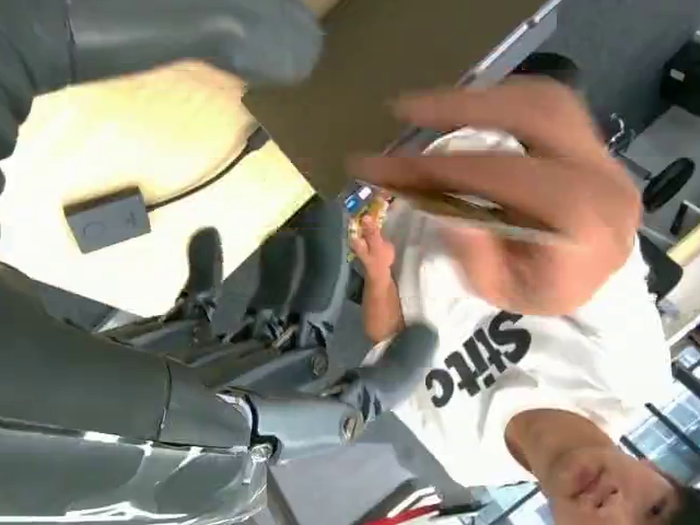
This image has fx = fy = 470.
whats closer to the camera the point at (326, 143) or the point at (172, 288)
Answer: point at (326, 143)
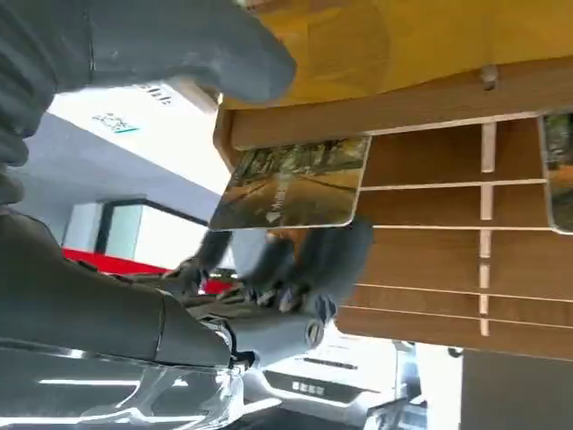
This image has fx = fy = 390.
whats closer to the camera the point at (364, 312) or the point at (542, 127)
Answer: point at (542, 127)
